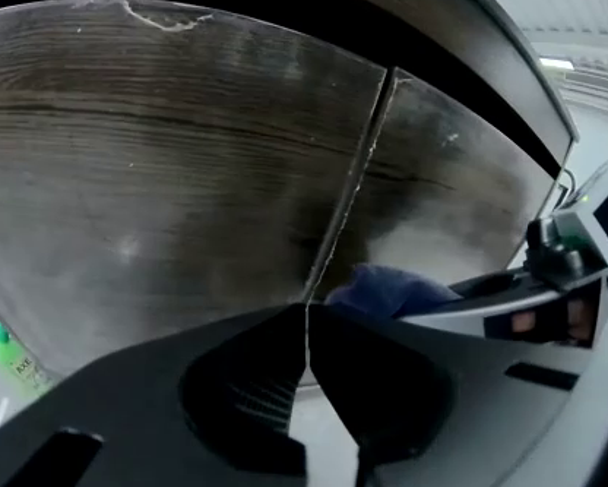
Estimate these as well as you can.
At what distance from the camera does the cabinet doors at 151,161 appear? around 101 mm
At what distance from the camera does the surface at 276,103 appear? around 100 mm
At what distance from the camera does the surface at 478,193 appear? around 188 mm
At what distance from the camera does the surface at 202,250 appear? around 147 mm
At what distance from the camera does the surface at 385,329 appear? around 78 mm
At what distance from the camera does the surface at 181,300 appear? around 172 mm
